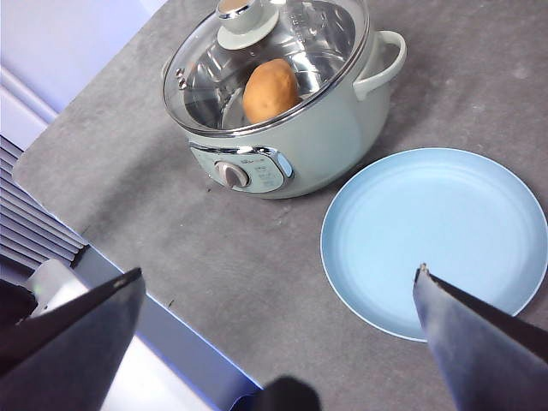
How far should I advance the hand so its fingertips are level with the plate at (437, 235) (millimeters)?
229 millimeters
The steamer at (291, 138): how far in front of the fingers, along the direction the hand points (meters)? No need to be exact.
0.25 meters
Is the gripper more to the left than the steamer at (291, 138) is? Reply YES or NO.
YES
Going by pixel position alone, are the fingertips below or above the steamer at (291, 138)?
below
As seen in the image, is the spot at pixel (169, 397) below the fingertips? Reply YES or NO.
YES
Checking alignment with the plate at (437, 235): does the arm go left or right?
right
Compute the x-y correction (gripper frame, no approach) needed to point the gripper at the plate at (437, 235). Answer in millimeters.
155 millimeters right, then 94 millimeters down
